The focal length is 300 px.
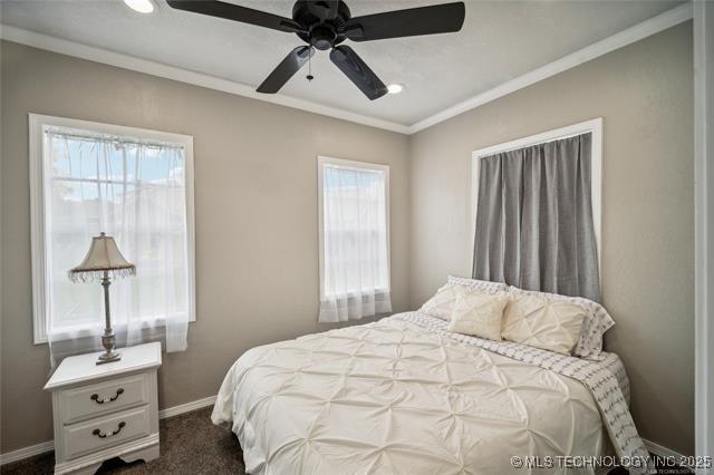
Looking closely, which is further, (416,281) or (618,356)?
(416,281)

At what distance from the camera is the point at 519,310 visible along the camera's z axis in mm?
2311

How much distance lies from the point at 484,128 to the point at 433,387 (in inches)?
99.0

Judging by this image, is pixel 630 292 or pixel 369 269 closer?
pixel 630 292

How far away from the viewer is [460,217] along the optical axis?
3.29 metres

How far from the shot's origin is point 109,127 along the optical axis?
87.4 inches

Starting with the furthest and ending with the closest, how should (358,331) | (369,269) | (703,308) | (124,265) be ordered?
(369,269)
(358,331)
(124,265)
(703,308)

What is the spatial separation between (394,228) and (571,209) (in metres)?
1.88

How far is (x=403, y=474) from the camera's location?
41.6 inches

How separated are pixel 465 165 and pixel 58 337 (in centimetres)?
370

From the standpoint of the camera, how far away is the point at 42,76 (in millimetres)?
2045

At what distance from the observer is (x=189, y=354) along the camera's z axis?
8.31 ft

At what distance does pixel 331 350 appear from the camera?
82.4 inches

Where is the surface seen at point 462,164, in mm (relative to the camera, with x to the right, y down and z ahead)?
(1140, -790, 3258)

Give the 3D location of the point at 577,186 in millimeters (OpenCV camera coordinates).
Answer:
(1722, -397, 2354)

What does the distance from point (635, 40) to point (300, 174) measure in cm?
276

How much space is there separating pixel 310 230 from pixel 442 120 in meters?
1.95

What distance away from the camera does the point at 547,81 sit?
251cm

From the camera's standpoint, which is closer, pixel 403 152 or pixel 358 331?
pixel 358 331

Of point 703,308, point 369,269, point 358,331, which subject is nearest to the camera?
point 703,308

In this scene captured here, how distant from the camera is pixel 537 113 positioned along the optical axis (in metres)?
2.60

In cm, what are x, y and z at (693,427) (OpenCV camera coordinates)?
(207, 117, 185)

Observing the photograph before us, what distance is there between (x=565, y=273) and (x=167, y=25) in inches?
133
